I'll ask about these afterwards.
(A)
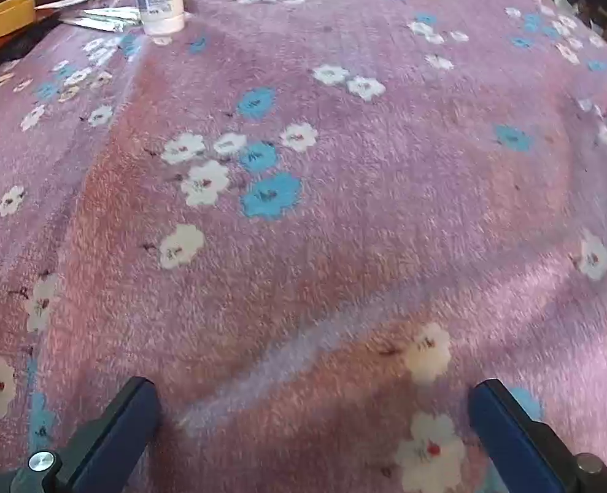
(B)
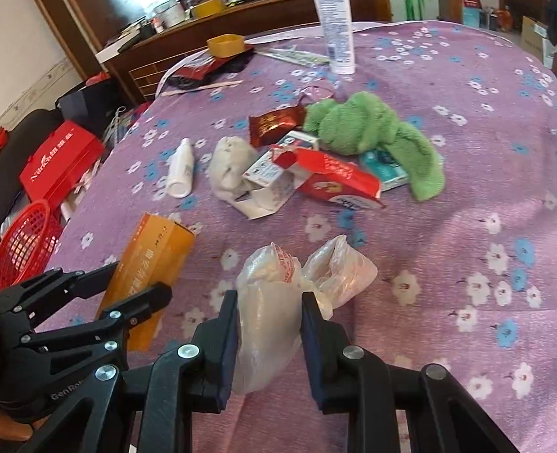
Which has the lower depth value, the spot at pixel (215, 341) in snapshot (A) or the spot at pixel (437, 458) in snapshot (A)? The spot at pixel (437, 458) in snapshot (A).
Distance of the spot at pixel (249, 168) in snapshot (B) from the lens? Roughly 0.259 m.
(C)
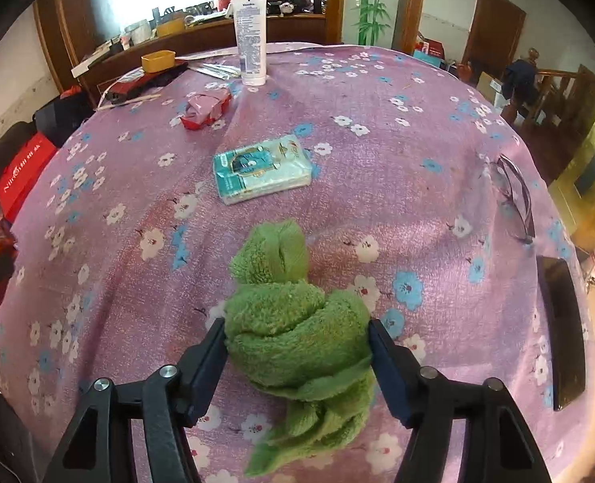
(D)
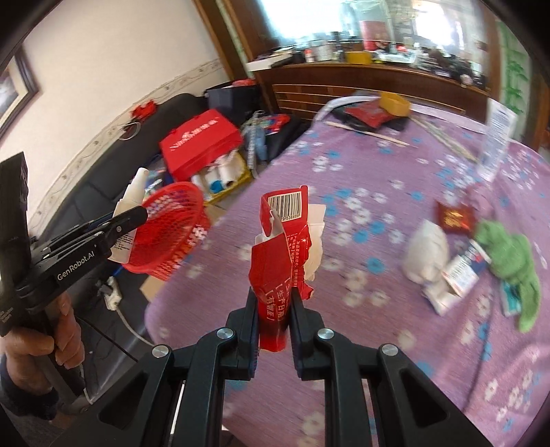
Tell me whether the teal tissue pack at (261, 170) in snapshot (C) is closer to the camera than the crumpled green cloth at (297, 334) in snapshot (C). No.
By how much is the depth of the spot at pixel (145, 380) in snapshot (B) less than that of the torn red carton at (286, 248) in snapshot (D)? 0.036 m.
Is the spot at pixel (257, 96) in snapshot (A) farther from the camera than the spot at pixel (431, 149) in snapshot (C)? No.
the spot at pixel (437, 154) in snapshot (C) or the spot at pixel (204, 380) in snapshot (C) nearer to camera The spot at pixel (204, 380) in snapshot (C).
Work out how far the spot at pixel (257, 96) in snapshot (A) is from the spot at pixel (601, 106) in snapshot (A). Roughly 0.252 m.
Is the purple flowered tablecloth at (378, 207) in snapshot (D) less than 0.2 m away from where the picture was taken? No.
